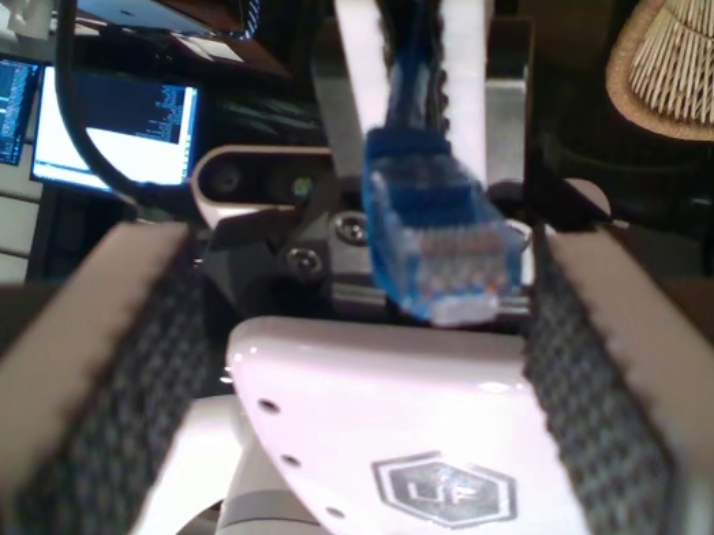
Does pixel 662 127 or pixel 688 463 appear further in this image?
pixel 662 127

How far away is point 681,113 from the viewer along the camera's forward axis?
1.851 meters

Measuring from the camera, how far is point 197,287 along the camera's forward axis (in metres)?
0.121

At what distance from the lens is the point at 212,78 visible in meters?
2.378

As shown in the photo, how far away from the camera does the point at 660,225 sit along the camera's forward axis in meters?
2.381

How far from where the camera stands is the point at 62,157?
2.303 meters

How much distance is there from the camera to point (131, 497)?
0.092 meters

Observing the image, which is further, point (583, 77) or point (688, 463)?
point (583, 77)

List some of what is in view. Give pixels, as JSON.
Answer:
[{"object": "plug", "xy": [438, 232]}]

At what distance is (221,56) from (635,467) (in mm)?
2195

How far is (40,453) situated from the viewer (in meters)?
0.076

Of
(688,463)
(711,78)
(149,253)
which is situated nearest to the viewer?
(688,463)

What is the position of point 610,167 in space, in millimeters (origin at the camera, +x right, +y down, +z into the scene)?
(737, -291, 2397)

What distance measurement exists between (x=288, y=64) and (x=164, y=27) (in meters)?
0.354

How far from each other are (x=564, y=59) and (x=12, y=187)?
162.7 cm

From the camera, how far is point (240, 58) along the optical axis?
2151 mm

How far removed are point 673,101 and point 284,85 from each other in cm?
104.8

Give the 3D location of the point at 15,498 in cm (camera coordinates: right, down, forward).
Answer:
(-2.9, 1.9, 7.1)
